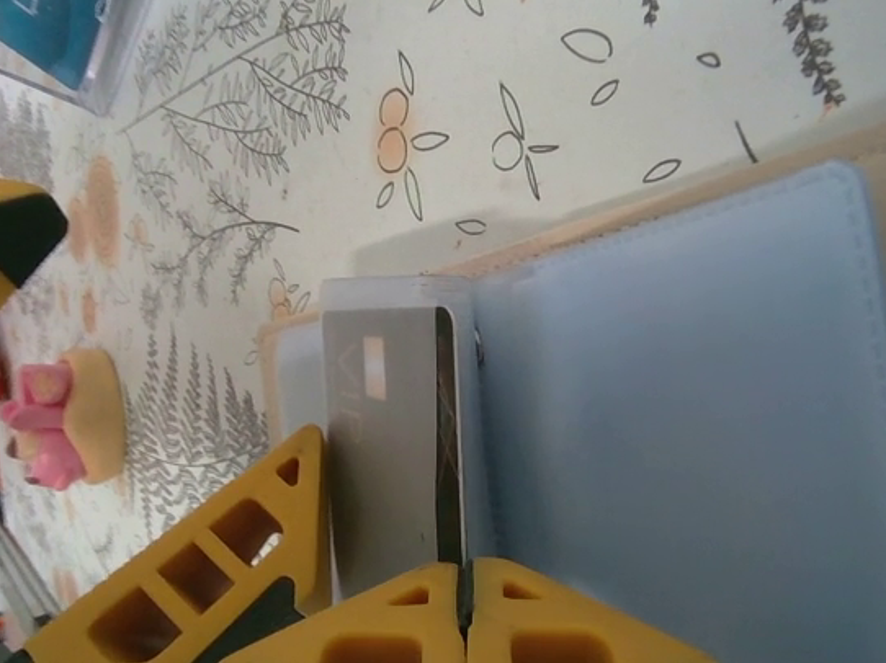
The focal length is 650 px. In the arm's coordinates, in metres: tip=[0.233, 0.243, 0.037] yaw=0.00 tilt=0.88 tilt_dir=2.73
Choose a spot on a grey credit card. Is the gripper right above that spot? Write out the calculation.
Grey credit card: at (376, 444)
Going straight down, the gripper lands at: (549, 557)
Offset right in the picture: about -0.032 m
Offset up in the picture: about 0.015 m
Picture right, in the arm's axes = (cos(yaw), sin(yaw)) = (cos(0.00), sin(0.00)) = (1.000, 0.000)
Picture up, in the arm's axes = (-sin(yaw), cos(yaw)) = (0.000, 1.000)
Move = offset right * picture right + offset up * picture up = -0.032 * (1.000, 0.000) + 0.015 * (0.000, 1.000) = (-0.032, 0.015) m
Target = tip + move = (0.233, 0.243) + (-0.032, 0.015) = (0.201, 0.258) m
Distance to move = sqrt((-0.032)^2 + 0.015^2) = 0.035 m
Lined up (within 0.02 m)? 0.035 >= 0.02, so no
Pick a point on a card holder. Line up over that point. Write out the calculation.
Card holder: at (674, 461)
Going straight down, the gripper lands at: (549, 557)
Offset right in the picture: about 0.021 m
Offset up in the picture: about 0.021 m
Picture right, in the arm's axes = (cos(yaw), sin(yaw)) = (cos(0.00), sin(0.00)) = (1.000, 0.000)
Picture up, in the arm's axes = (-sin(yaw), cos(yaw)) = (0.000, 1.000)
Move = offset right * picture right + offset up * picture up = 0.021 * (1.000, 0.000) + 0.021 * (0.000, 1.000) = (0.021, 0.021) m
Target = tip + move = (0.233, 0.243) + (0.021, 0.021) = (0.254, 0.264) m
Distance to move = sqrt(0.021^2 + 0.021^2) = 0.030 m
Lined up to begin with (within 0.02 m)? 0.030 >= 0.02, so no
